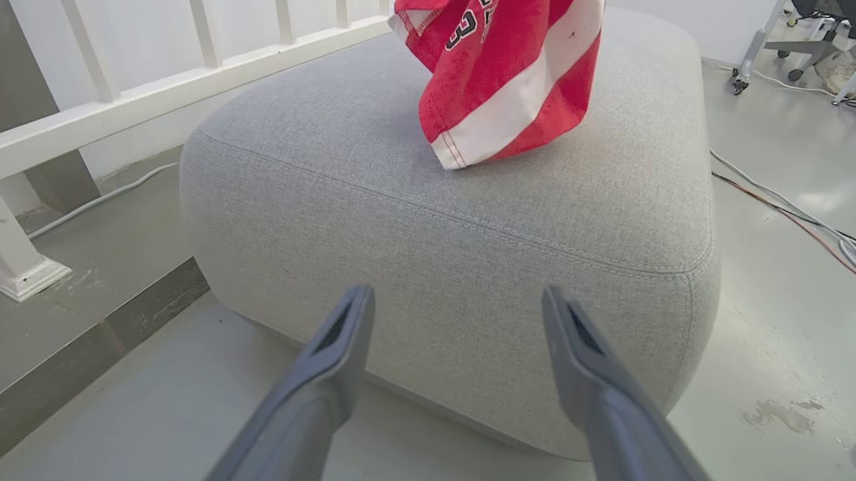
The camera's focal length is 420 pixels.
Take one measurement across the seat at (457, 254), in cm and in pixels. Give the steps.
Physical size: about 50.5 cm
Opposite edges: (235, 311), (712, 190)
Apparent size = sqrt((712 - 235)^2 + (311 - 190)^2) = 492 px
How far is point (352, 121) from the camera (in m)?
0.384
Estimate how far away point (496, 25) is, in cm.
29.9
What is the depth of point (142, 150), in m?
0.805
